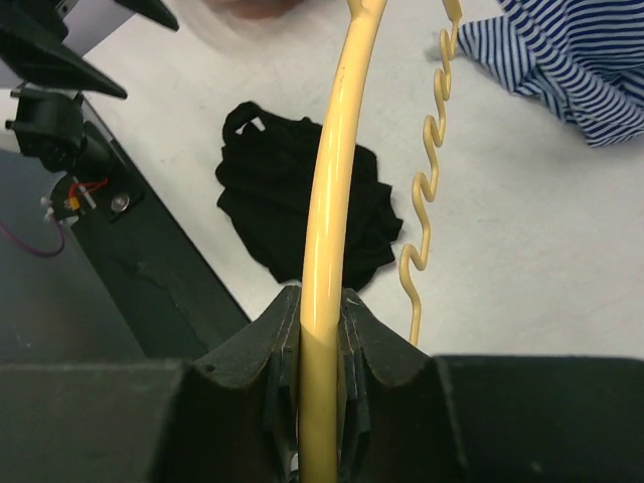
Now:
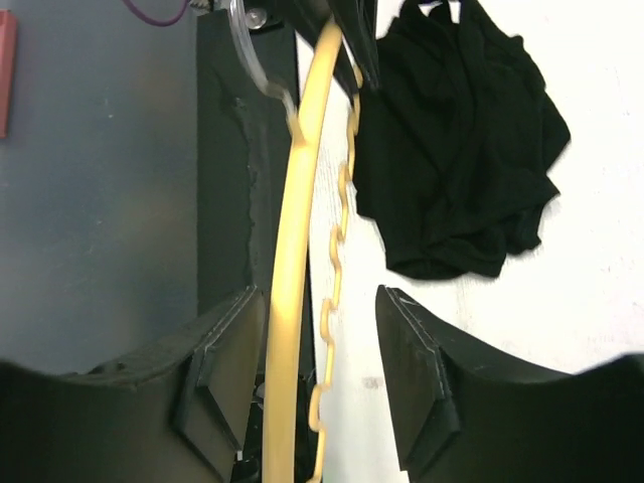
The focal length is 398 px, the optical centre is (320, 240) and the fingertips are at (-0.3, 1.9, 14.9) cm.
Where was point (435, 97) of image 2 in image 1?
[279, 175]
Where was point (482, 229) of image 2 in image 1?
[363, 235]
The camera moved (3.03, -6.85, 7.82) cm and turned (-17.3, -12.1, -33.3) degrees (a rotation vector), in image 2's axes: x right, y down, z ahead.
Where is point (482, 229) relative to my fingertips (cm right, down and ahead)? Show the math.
Same point in image 1: (363, 235)
Lens distortion: small
Corrected for the turn = (363, 235) rotated by (17.3, 12.1, 33.3) degrees = (482, 167)
Parallax in y = 167 - 229 = -62 px
Pixels from centre = 167 - 240 = -73 px
Depth = (focal length * move down - pixels from centre * move ahead) / parallax = (398 * (-6.85) - (-73) * 7.82) / (-62) = (-2726.3 - (-570.86)) / (-62) = -2155.44 / (-62) = 34.8 cm
Right of the camera = (x - centre x) * depth / focal length = (482 - 320) * 34.8 / 398 = 14.2 cm
Down from the camera = (y - centre y) * depth / focal length = (229 - 240) * 34.8 / 398 = -1.0 cm
Offset = (right, down, depth) - fingertips = (14.2, -1.0, 34.8) - (-0.3, 1.9, 14.9) = (14.5, -2.9, 19.9) cm
Between the fingers? no
